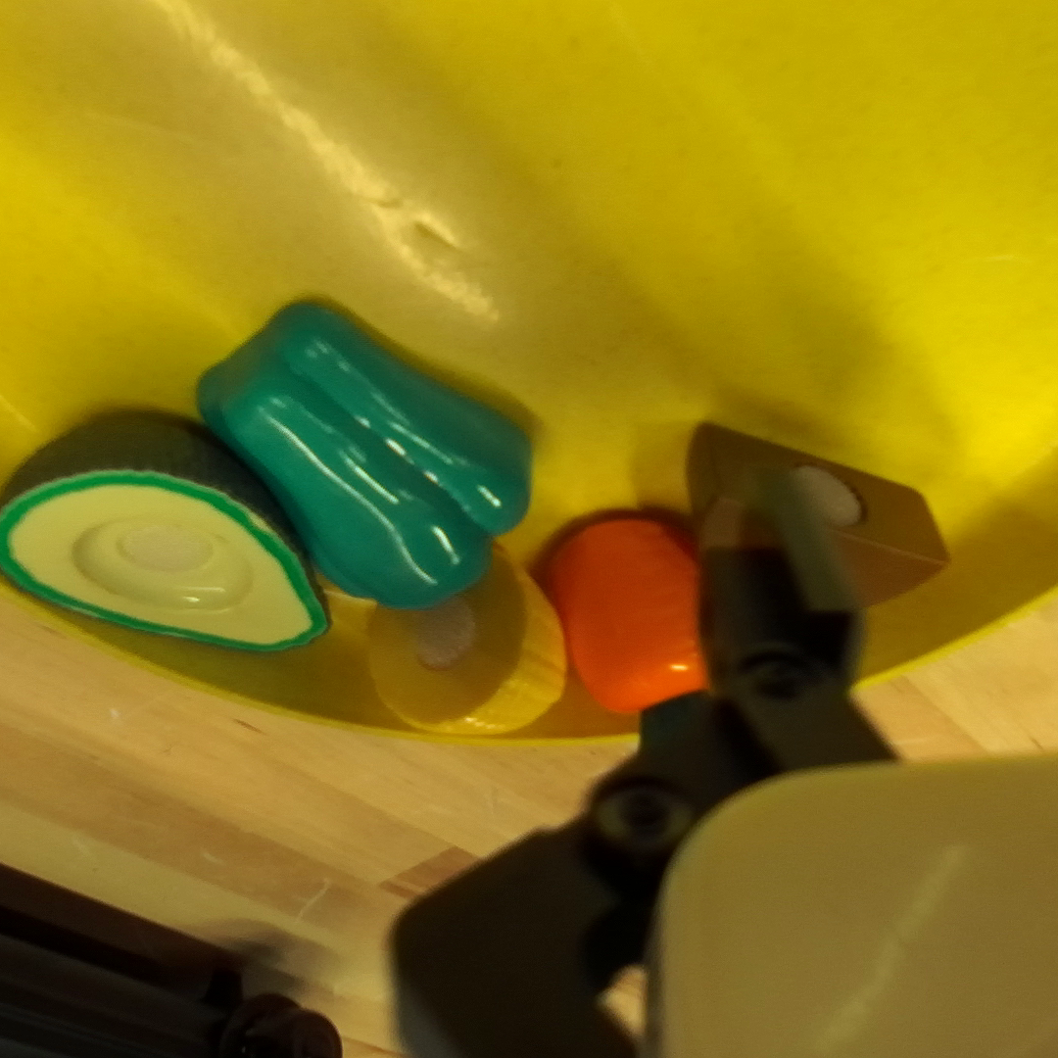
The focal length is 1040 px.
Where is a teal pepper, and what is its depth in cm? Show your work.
Pixel: (391, 460)
Edges: (219, 363), (490, 549)
Size in the image = √((490 − 219)² + (549 − 363)²) = 329 px
Physical size ≈ 5.7 cm
Distance from the camera = focal length × physical size / size in the image = 1040 × 5.7 / 329 = 18.0 cm
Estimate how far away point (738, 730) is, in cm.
10.8
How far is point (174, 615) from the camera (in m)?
0.200
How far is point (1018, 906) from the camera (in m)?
0.067
